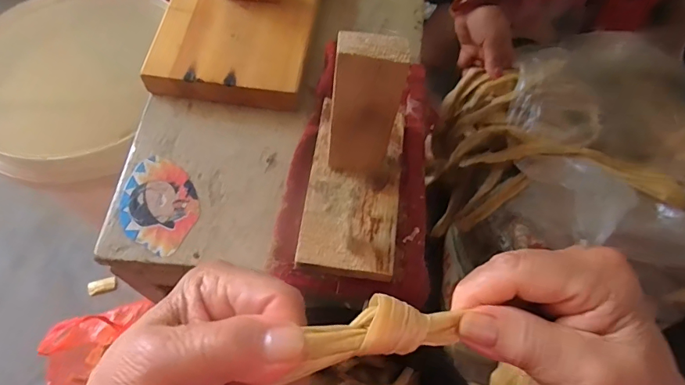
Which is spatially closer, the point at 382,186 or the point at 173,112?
the point at 382,186

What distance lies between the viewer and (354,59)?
0.255m

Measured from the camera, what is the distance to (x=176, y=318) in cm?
17.3

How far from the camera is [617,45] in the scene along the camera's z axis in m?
0.635

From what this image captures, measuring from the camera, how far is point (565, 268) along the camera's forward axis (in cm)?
17.9

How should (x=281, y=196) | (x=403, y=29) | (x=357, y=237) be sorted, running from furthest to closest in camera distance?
(x=403, y=29) > (x=281, y=196) > (x=357, y=237)

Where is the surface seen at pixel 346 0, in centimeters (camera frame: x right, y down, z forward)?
(0.4, -19.2, 45.0)

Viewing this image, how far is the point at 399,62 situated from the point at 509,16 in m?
0.437

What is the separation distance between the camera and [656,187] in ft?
1.691

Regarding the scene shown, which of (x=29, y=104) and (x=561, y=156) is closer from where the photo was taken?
(x=561, y=156)

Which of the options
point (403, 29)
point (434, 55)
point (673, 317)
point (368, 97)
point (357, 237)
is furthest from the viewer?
point (434, 55)

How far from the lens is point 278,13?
0.414 metres

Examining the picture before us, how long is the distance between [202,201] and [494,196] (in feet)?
1.228

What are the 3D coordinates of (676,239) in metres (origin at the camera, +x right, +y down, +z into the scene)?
(0.347, 0.048, 0.469)

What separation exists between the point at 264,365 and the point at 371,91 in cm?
17.9

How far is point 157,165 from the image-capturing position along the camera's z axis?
364mm

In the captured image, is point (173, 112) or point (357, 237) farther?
point (173, 112)

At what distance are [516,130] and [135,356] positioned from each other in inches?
20.59

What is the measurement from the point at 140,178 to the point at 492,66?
462 mm

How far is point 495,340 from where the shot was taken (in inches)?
7.13

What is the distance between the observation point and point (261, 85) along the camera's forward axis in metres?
0.377

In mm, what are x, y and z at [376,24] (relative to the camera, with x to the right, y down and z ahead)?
(33, -164, 440)

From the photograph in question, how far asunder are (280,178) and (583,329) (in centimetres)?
24.6
